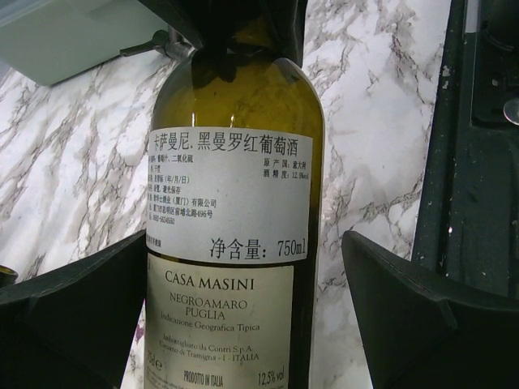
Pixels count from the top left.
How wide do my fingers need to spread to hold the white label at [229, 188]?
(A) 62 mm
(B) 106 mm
A
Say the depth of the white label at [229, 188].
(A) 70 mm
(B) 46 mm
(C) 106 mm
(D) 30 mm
C
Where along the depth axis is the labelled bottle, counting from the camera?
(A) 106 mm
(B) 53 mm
A
